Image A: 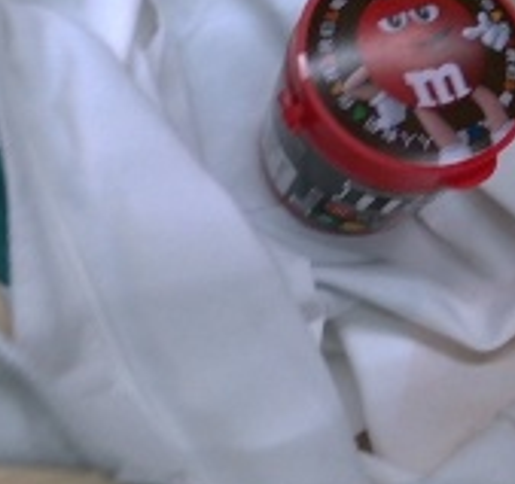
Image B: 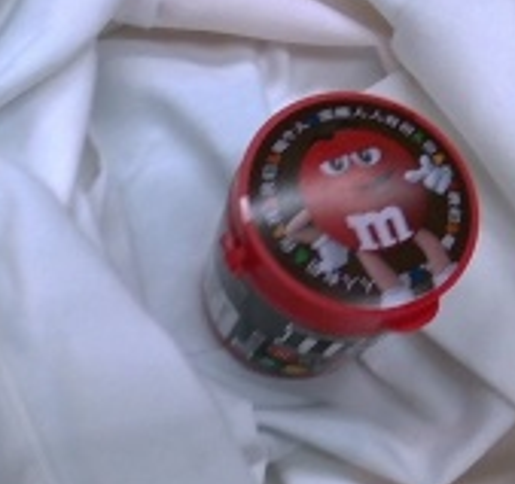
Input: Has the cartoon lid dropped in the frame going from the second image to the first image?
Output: no
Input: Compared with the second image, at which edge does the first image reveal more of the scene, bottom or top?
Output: bottom
